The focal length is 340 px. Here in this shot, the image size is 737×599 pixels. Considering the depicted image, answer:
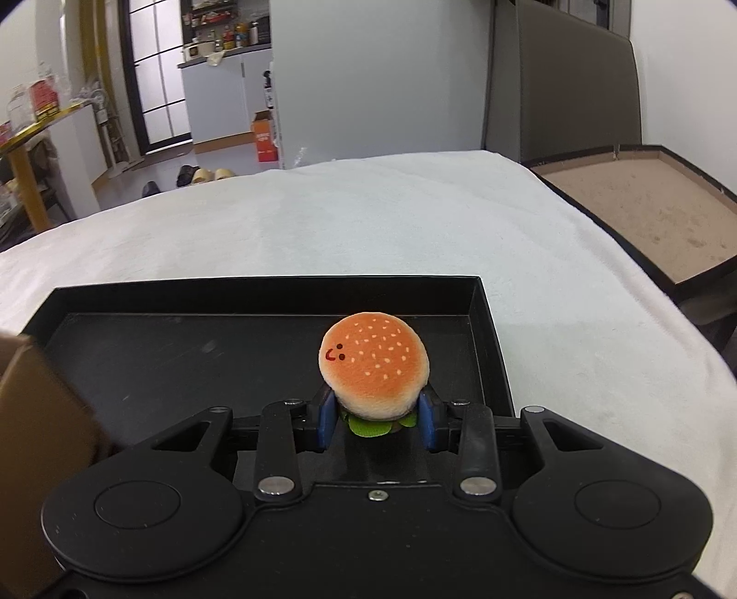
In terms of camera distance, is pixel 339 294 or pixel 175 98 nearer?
pixel 339 294

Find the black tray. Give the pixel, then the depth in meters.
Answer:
[257,292], 0.231 meters

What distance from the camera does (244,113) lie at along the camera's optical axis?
1.976 meters

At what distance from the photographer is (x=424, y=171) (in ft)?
1.474

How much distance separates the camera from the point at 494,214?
349 millimetres

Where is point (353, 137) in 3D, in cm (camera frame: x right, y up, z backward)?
(-9.9, 67.8, -126.6)

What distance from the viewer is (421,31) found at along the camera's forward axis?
100.3cm

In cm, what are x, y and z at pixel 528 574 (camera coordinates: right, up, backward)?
(2.1, -3.8, -3.5)

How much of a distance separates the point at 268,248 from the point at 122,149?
2973mm

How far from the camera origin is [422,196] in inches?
15.31

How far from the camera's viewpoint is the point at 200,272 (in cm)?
30.2

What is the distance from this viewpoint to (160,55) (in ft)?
5.790

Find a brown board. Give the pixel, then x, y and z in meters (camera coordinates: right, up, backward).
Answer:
(646, 208), at (0.396, 0.145, -0.381)

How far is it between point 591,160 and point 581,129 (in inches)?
4.33

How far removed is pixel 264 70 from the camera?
1794 millimetres

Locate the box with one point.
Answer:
(27,404)

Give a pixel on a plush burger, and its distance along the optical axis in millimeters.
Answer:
[373, 366], 121 millimeters

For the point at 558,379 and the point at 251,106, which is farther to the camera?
the point at 251,106

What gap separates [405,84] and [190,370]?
4.392ft

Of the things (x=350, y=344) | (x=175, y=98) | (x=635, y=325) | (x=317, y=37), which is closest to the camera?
(x=350, y=344)

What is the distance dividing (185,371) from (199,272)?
133mm
